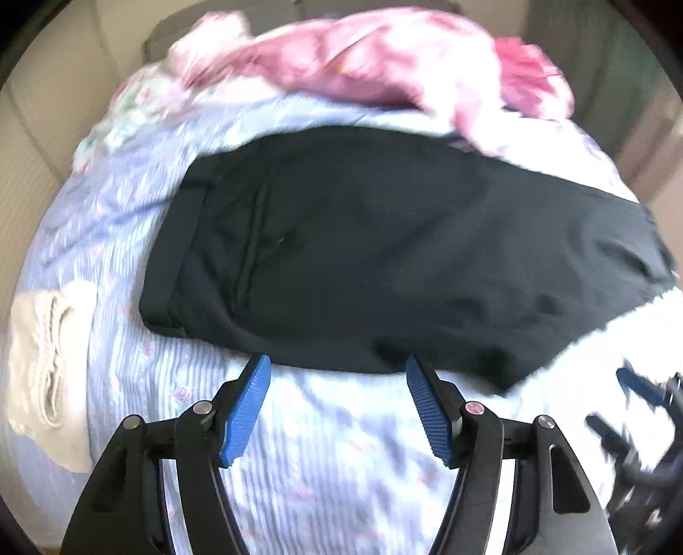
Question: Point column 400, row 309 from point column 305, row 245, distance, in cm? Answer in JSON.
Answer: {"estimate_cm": 9.3}

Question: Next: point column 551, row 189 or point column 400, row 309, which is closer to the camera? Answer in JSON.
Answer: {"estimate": "point column 400, row 309"}

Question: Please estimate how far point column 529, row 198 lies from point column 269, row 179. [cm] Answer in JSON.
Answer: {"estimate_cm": 31.2}

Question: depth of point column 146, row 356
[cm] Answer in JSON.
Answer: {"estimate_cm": 20.5}

